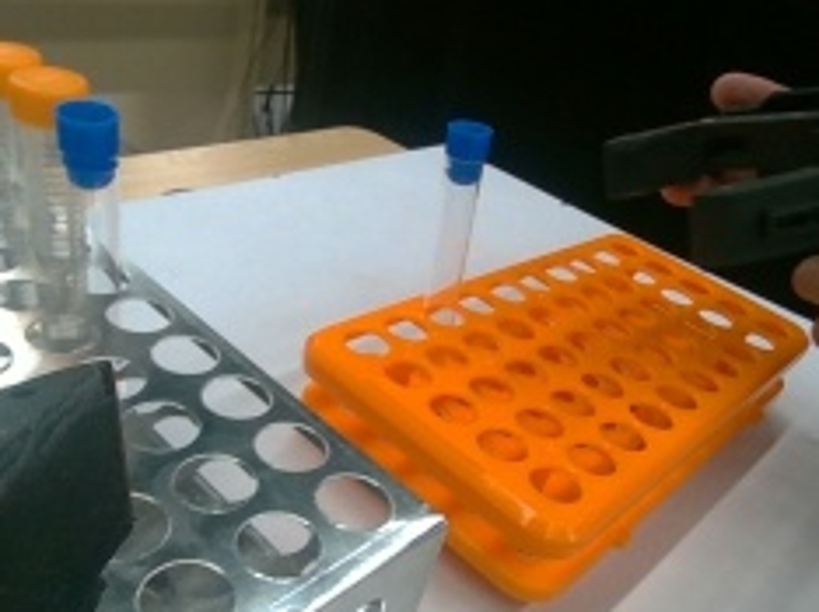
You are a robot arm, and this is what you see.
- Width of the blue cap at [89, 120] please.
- 1.4 centimetres
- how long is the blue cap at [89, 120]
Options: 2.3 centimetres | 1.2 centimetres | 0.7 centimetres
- 2.3 centimetres
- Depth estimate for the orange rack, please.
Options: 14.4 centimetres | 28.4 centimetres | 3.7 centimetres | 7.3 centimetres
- 28.4 centimetres
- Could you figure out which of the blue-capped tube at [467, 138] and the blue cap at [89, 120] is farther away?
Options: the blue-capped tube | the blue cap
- the blue-capped tube
